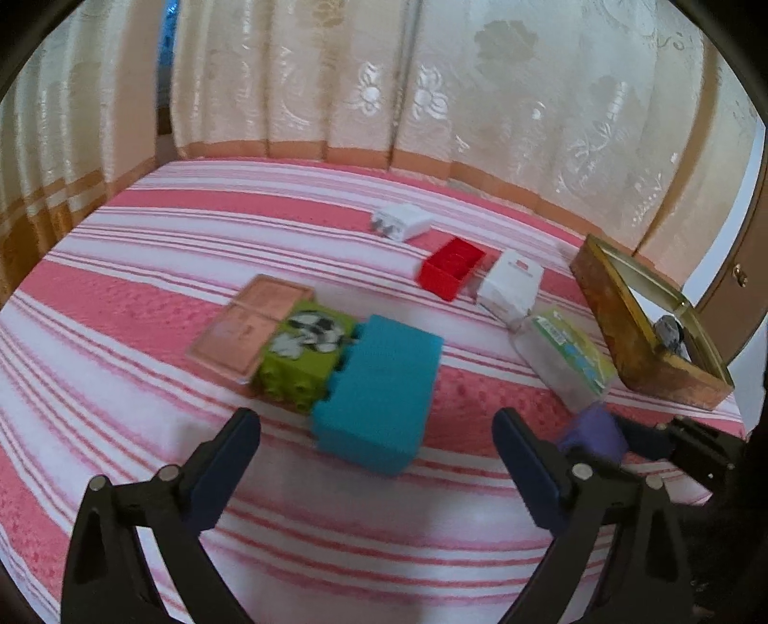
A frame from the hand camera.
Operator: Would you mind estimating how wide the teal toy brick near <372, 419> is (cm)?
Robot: 4.1 centimeters
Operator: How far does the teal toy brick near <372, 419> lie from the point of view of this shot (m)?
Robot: 0.106 meters
